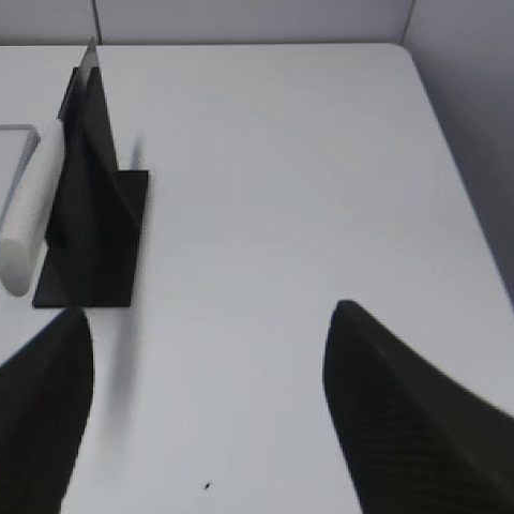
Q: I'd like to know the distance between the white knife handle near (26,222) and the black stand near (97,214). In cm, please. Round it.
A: 14
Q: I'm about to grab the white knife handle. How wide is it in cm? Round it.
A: 2
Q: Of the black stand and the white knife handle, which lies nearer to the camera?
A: white knife handle
